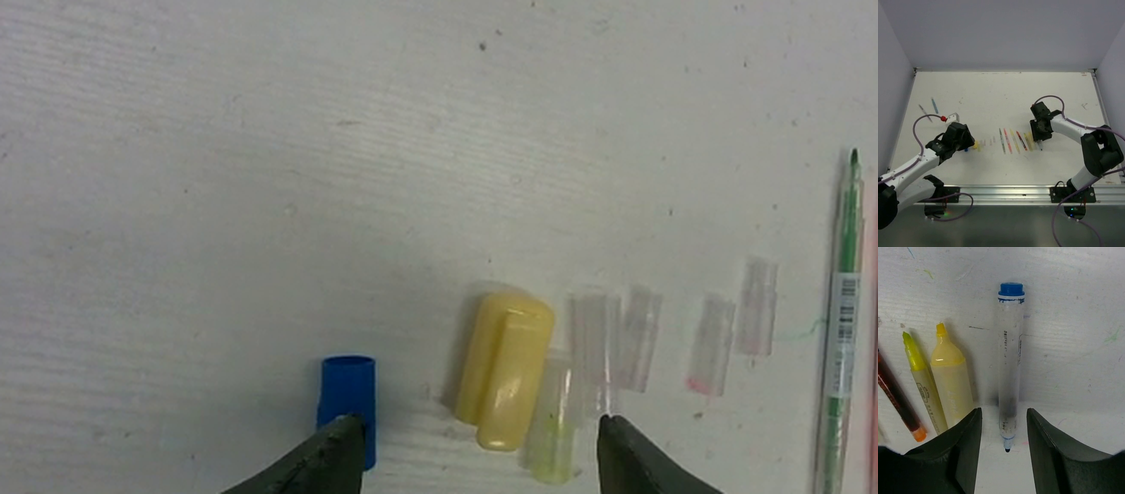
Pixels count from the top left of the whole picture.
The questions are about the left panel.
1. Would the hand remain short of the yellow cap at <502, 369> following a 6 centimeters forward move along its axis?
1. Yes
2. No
2. No
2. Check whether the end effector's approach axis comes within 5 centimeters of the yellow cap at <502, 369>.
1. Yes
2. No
1. Yes
